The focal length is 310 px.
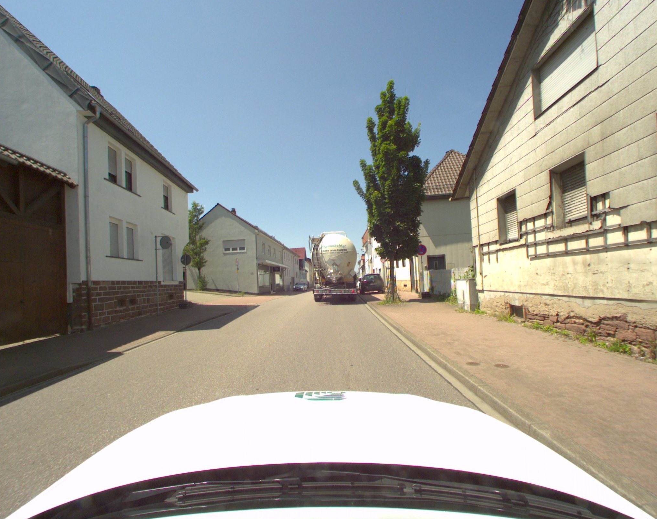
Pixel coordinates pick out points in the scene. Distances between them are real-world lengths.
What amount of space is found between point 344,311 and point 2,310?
10296 mm

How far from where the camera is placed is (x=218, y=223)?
32.2m

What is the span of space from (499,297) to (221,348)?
7400 mm

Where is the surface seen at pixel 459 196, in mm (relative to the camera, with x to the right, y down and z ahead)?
(4416, -2081, 10858)

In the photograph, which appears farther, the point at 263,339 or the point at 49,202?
the point at 49,202

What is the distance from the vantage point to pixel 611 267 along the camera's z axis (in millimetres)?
5134

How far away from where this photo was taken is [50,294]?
870cm

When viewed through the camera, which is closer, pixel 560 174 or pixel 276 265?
pixel 560 174

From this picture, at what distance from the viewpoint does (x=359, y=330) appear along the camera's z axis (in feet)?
27.8

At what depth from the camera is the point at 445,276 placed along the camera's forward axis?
47.3ft

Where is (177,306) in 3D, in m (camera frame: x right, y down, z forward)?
(-8.22, 2.56, 16.49)

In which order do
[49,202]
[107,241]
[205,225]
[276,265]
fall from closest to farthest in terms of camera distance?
1. [49,202]
2. [107,241]
3. [205,225]
4. [276,265]

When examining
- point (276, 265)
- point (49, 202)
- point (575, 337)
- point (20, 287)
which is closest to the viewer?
point (575, 337)

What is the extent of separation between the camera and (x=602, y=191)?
5.24 meters

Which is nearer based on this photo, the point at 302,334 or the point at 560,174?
the point at 560,174

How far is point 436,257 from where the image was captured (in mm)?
21197

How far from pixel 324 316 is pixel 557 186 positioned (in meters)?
7.71

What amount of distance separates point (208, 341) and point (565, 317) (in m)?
7.89

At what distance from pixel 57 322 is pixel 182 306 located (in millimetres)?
7799

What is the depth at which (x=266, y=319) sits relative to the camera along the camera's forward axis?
11392 mm

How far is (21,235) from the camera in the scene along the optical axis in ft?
26.1

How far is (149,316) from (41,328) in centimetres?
505

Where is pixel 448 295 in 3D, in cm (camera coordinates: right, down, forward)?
(528, 159, 1396)
